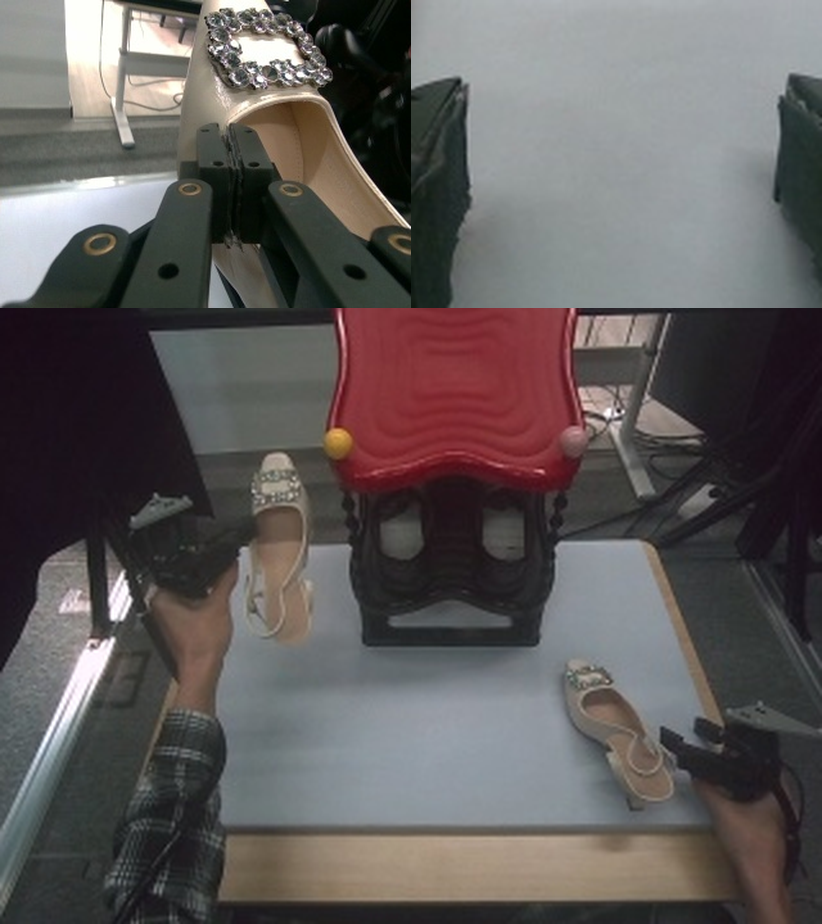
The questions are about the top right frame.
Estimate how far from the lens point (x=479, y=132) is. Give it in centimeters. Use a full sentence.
Seen from the camera, point (x=479, y=132) lies at a depth of 12.1 centimeters.

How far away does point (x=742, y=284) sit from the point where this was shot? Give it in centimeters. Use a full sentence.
The z-distance from the camera to point (x=742, y=284) is 10.5 centimeters.

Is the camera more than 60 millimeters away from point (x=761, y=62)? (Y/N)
Y

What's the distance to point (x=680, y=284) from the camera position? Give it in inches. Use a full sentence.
Measured from the camera, point (x=680, y=284) is 4.2 inches away.

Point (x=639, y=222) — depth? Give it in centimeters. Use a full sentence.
Measured from the camera, point (x=639, y=222) is 11.1 centimeters away.

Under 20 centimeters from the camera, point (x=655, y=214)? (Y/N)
Y

